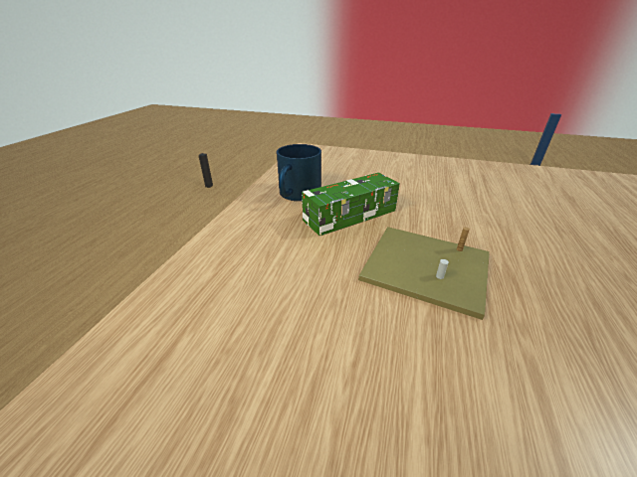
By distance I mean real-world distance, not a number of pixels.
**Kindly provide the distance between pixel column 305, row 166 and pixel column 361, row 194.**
12 centimeters

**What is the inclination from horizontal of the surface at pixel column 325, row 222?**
90°

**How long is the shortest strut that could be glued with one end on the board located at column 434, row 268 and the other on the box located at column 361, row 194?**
4 centimeters

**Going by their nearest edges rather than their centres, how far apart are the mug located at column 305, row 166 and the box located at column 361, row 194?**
5 centimeters

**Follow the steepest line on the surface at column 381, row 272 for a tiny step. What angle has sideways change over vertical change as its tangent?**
90°

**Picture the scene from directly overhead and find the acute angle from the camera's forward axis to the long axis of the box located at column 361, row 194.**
59°

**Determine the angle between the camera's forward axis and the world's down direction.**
56°

